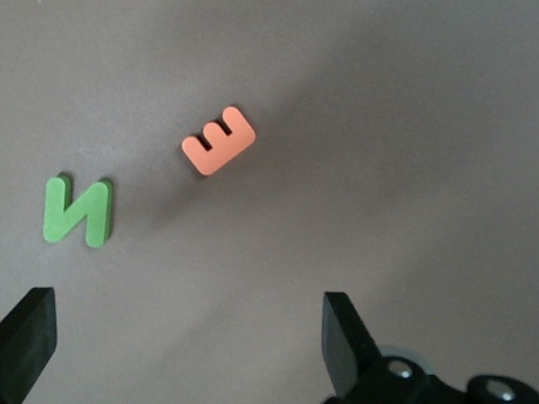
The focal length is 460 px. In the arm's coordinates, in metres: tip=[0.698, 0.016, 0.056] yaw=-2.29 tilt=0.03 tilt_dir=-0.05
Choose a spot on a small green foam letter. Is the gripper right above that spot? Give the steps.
Small green foam letter: at (65, 213)
Where the gripper would land: (199, 261)
Error right in the image ≈ -0.063 m
Error up in the image ≈ 0.026 m
Image right, in the arm's axes = (cos(yaw), sin(yaw)) = (cos(-2.29), sin(-2.29)) = (-0.659, -0.752)
Image up, in the arm's axes = (-sin(yaw), cos(yaw)) = (0.752, -0.659)
Move = error right × image right + error up × image up = -0.063 × (-0.659, -0.752) + 0.026 × (0.752, -0.659) = (0.061, 0.030) m
Goal = tip + move = (0.698, 0.016) + (0.061, 0.030) = (0.759, 0.046) m
Length of the move = √(0.061² + 0.030²) = 0.068 m
Lined up (within 0.02 m)? 0.068 ≥ 0.02, so no
